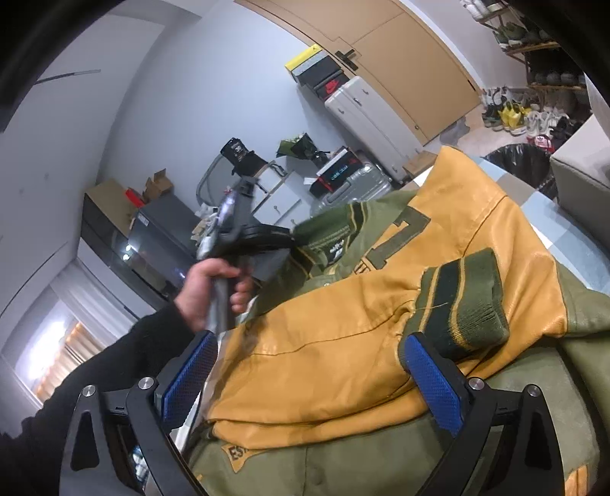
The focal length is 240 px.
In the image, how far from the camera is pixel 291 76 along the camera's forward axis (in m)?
1.19

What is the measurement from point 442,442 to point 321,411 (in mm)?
94

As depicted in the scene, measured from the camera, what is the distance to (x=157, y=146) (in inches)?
62.64

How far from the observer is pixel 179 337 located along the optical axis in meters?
0.23

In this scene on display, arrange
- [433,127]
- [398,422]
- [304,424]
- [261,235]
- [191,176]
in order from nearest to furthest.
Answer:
[398,422] < [304,424] < [261,235] < [433,127] < [191,176]

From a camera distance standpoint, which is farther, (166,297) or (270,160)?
(166,297)

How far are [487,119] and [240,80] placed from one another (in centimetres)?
169.8

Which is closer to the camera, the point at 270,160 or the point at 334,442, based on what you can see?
the point at 334,442

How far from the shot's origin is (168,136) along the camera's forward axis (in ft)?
5.07

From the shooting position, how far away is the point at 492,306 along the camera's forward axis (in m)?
0.09

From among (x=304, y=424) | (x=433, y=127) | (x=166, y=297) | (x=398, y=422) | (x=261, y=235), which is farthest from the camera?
(x=166, y=297)

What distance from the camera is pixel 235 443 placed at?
0.20 m

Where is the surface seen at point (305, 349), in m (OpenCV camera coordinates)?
(-0.008, 0.085, 0.225)

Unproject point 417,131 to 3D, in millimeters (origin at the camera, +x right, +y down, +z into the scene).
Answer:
(777, -985, 1421)

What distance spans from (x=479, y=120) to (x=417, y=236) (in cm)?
160.9

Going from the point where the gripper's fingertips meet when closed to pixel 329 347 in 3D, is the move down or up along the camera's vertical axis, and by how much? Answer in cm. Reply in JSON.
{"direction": "down", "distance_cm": 3.8}

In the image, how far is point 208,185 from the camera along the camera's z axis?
1768 mm

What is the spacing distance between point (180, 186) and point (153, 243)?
0.57m

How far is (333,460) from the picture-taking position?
124mm

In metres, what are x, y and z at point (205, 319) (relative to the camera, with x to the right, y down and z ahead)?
(-0.121, 0.063, 0.243)

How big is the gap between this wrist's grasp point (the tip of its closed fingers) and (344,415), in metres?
0.08

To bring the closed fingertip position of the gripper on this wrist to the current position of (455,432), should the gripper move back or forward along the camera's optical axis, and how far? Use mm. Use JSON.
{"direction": "back", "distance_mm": 78}

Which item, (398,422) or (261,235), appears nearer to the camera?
(398,422)

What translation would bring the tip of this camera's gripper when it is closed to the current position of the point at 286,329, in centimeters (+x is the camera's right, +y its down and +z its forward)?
(-3.1, 4.0, 13.9)

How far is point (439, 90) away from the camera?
119.6 centimetres

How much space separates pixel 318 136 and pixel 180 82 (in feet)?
4.23

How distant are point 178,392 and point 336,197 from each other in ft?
3.88
